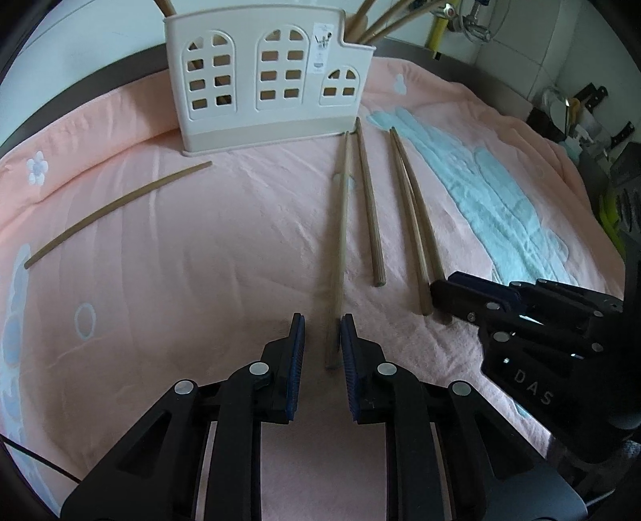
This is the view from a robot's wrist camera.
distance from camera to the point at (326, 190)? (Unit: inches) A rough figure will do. 7 inches.
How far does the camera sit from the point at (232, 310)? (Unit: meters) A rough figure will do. 0.13 meters.
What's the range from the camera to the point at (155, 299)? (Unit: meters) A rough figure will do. 0.12 meters.
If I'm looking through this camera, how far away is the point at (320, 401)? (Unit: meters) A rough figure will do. 0.11 meters.
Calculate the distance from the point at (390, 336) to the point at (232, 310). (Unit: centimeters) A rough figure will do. 9 centimeters.
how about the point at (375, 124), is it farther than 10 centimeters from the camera Yes.
